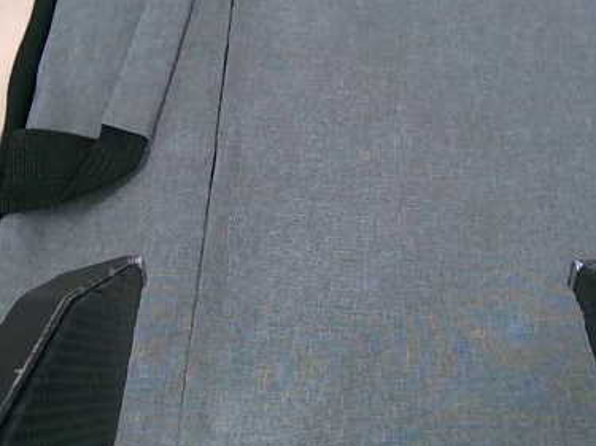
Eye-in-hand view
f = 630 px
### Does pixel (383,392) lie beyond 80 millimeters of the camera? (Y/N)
Y

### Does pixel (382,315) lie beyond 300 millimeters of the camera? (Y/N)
N

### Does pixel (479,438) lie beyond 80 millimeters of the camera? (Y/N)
Y

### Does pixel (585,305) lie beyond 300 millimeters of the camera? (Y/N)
N

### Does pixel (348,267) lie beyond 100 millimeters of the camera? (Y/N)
Y

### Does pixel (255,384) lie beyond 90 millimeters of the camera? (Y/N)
Y

